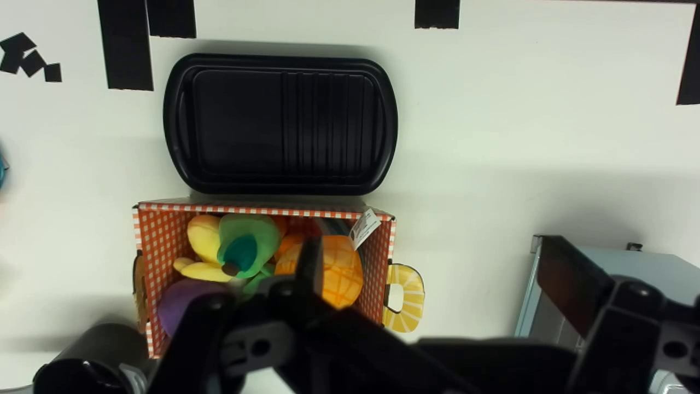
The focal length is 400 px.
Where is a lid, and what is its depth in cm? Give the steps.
Position in the image: (280, 123)
Opposite edges: (164, 123), (397, 125)
Size in pixels = sqrt((397 - 164)^2 + (125 - 123)^2) = 233 px
Physical size: about 25.8 cm
Depth = focal length * physical size / size in pixels = 400 * 25.8 / 233 = 44.3 cm
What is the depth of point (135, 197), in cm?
48.9
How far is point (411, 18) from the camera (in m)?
0.44
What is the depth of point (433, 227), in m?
0.52
